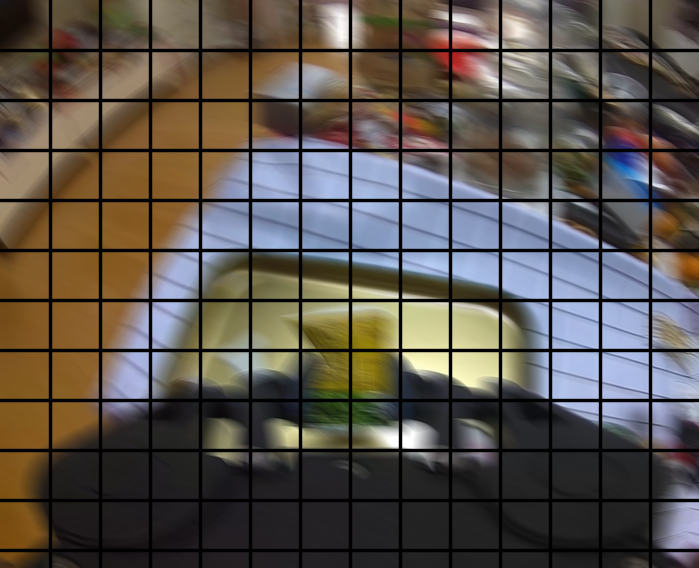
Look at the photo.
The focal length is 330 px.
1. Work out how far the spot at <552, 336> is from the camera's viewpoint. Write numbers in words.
twenty-nine centimetres
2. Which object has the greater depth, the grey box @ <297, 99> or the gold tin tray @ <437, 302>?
the grey box
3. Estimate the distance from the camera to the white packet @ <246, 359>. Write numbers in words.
twenty-seven centimetres
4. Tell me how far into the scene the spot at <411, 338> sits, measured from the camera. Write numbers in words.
twenty-nine centimetres
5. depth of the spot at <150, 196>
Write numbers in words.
ninety centimetres
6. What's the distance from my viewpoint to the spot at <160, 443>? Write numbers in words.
six centimetres
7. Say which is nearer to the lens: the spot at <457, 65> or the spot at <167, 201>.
the spot at <457, 65>
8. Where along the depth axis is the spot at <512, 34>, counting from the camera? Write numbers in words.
twenty-four centimetres
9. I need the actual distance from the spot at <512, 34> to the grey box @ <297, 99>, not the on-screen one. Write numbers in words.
twenty-nine centimetres
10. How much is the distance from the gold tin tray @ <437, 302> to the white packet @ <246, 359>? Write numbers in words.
eighteen centimetres
